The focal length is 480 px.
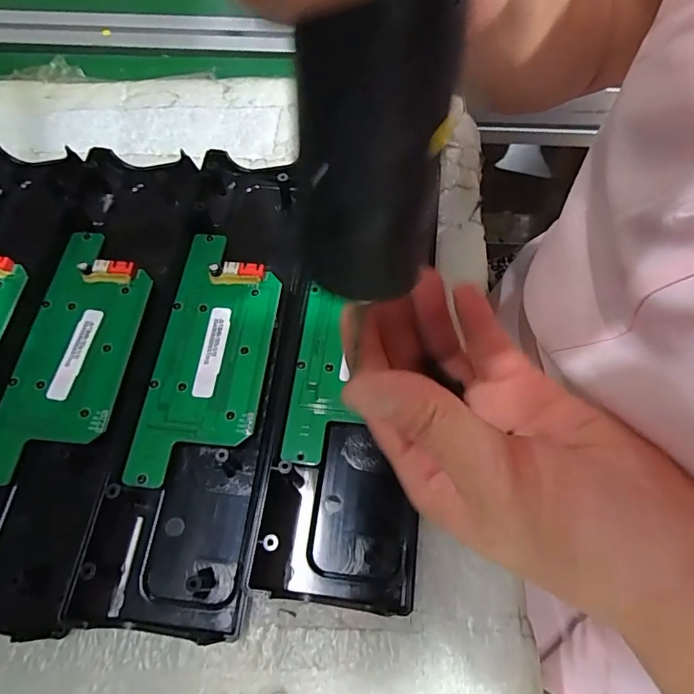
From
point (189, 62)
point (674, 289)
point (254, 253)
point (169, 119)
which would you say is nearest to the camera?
point (674, 289)

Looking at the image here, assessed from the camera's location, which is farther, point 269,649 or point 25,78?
point 25,78

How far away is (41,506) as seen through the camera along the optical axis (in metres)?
0.216

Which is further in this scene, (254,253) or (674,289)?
(254,253)

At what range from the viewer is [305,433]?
22.6 cm

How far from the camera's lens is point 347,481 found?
223mm

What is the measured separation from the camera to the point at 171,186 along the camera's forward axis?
29.0 cm

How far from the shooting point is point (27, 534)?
211mm

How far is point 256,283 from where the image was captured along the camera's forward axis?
10.19 inches

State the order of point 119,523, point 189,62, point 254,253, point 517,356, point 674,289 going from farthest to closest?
point 189,62, point 254,253, point 119,523, point 517,356, point 674,289

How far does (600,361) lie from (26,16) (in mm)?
483

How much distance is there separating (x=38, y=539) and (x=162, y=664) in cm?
7.6

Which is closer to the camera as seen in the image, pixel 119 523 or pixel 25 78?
pixel 119 523

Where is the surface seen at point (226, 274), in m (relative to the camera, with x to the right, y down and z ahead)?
(-0.064, -0.038, 0.257)

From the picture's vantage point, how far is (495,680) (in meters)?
0.192

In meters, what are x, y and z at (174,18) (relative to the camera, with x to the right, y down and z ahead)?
(-0.137, -0.260, 0.383)

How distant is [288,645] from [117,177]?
27.0cm

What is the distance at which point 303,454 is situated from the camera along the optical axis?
0.730ft

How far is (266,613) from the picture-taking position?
0.669 feet

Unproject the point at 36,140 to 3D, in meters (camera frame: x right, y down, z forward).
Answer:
(-0.203, -0.135, 0.316)

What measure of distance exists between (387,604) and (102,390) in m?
0.163

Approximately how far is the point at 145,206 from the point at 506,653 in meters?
0.293

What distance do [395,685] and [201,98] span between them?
0.359 m
